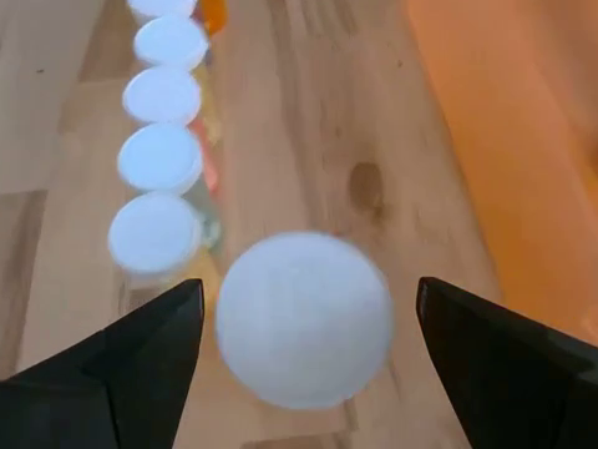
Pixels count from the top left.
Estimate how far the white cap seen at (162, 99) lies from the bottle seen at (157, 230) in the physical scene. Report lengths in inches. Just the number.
2.0
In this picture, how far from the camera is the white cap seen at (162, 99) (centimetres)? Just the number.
14.2
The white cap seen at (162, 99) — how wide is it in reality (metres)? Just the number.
0.027
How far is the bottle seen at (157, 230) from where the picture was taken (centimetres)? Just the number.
11.8
